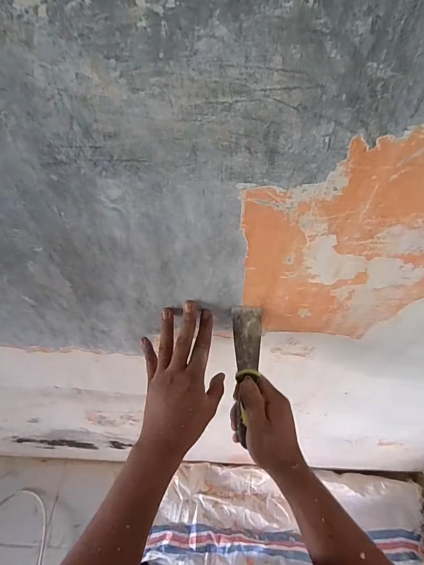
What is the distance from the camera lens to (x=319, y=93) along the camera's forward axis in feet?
0.670

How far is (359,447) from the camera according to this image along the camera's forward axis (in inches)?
35.77

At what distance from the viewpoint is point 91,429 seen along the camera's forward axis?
932 mm

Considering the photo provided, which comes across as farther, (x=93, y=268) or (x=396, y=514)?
(x=396, y=514)

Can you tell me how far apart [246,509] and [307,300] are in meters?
1.146

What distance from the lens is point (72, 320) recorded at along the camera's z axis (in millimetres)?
447

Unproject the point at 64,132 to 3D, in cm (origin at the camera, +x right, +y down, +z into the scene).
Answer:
(-10.5, -10.7, 23.1)

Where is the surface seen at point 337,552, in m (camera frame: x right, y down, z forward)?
(0.134, 0.287, 0.345)

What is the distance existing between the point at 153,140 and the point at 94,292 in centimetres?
21.8

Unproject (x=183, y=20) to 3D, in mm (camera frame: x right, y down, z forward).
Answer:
(-16, -143, 177)

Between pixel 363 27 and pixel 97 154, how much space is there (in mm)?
187

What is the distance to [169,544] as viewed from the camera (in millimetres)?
1129

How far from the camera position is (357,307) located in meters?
0.394

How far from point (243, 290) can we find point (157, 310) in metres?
0.116

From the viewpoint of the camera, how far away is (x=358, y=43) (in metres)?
0.182

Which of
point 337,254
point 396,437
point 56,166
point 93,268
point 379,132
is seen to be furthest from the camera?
point 396,437

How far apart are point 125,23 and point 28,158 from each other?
0.126 meters

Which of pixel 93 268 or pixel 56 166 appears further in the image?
pixel 93 268

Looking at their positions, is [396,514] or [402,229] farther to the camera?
[396,514]

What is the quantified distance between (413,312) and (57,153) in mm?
414

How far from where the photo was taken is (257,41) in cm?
18.4

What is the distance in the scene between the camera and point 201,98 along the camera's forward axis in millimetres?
210

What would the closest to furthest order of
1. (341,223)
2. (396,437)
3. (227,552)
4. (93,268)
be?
(341,223) → (93,268) → (396,437) → (227,552)
